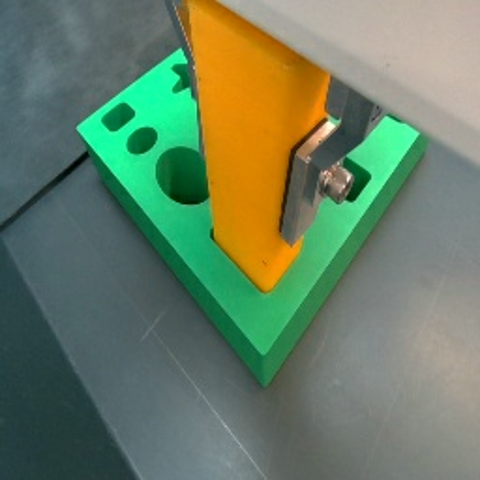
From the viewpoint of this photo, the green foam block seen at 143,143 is 25.7cm away.
